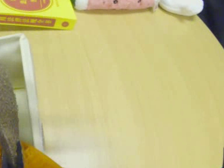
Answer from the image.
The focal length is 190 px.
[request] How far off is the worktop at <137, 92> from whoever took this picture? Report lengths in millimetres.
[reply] 400mm
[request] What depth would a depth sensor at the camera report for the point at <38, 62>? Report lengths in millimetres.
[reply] 354mm
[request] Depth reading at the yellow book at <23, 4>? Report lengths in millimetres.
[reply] 369mm
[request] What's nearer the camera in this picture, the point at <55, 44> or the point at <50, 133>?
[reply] the point at <50, 133>
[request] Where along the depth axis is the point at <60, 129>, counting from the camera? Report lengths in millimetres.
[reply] 299mm
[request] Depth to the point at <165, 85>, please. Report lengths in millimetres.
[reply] 443mm
